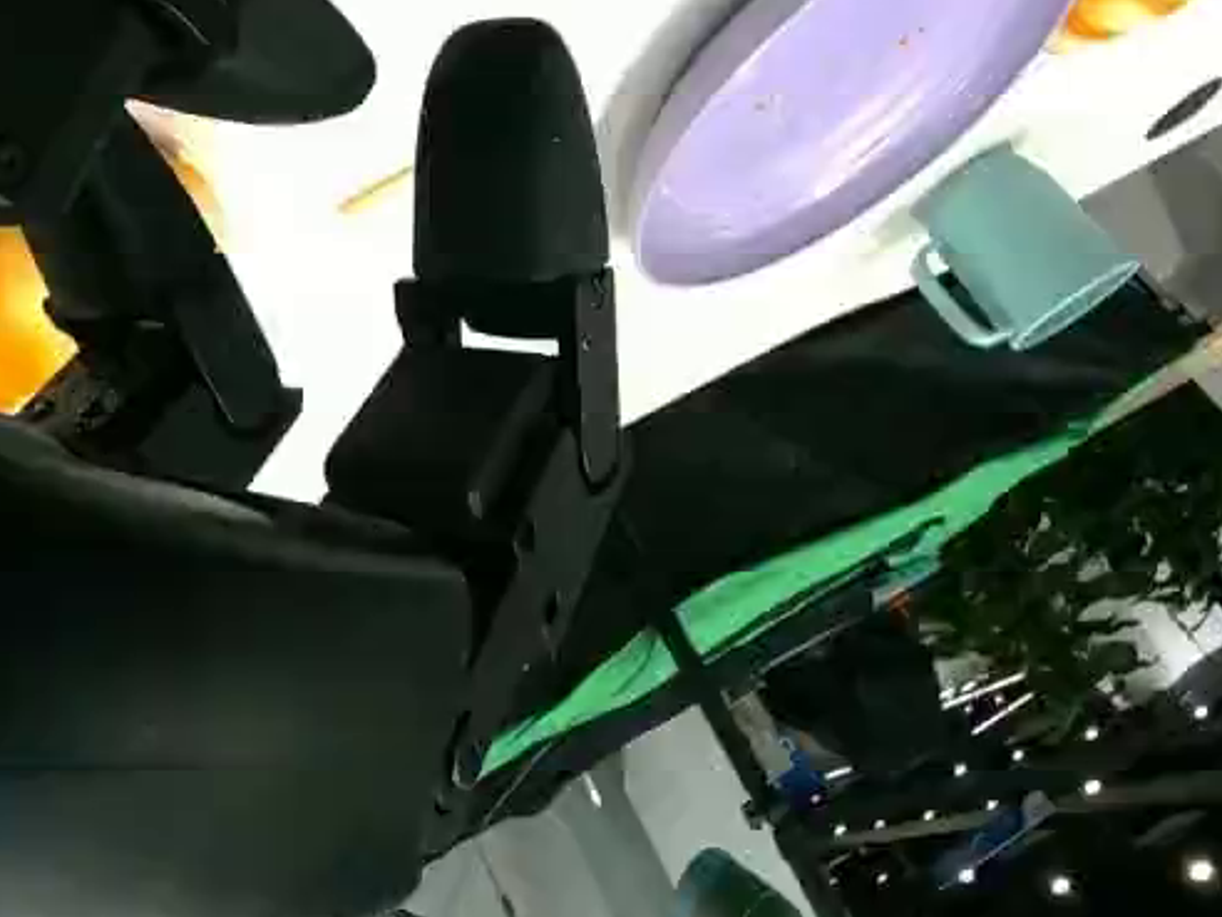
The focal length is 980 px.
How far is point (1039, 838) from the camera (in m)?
4.761
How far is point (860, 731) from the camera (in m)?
3.110
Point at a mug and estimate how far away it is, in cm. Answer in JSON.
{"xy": [1029, 257], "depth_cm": 52.1}
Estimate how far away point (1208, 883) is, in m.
4.272
